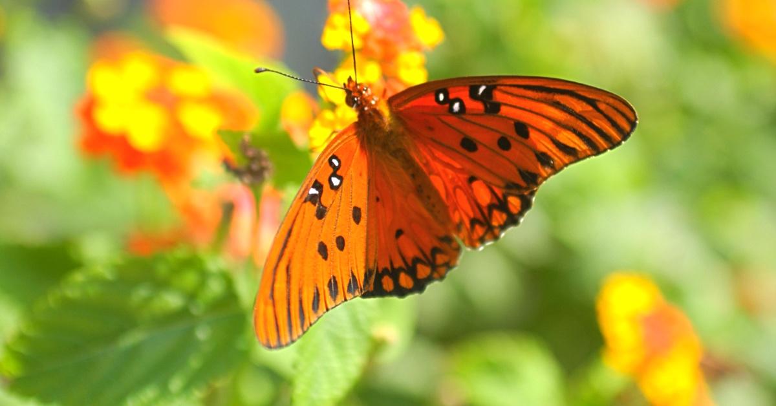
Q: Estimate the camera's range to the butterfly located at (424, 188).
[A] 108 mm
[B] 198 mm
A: [B] 198 mm
